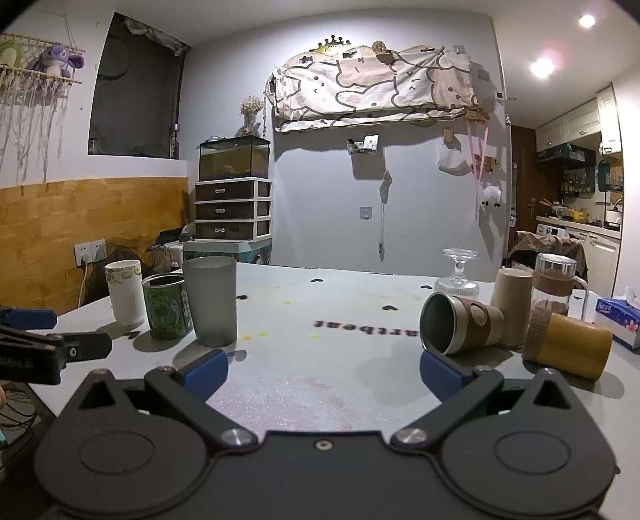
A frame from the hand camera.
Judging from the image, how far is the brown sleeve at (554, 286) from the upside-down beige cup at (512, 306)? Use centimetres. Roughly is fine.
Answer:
9
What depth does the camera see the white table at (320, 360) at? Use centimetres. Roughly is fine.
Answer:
36
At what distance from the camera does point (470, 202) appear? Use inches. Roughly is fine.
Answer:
47
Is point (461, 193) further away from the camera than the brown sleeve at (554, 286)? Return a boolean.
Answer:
True
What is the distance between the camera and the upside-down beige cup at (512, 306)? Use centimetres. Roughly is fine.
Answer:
36
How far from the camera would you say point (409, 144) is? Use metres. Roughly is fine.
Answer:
1.20
